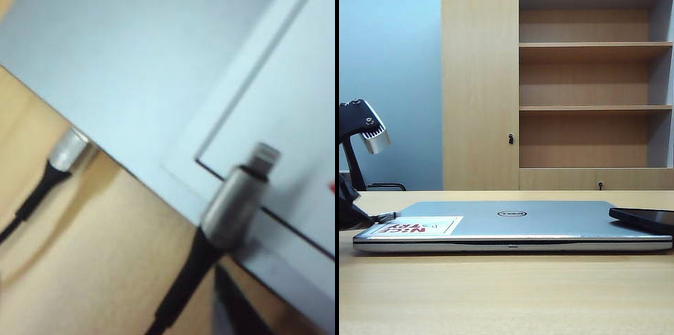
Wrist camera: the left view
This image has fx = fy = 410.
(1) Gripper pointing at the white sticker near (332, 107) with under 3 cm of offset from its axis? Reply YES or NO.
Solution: NO
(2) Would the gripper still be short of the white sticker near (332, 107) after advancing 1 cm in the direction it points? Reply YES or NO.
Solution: YES
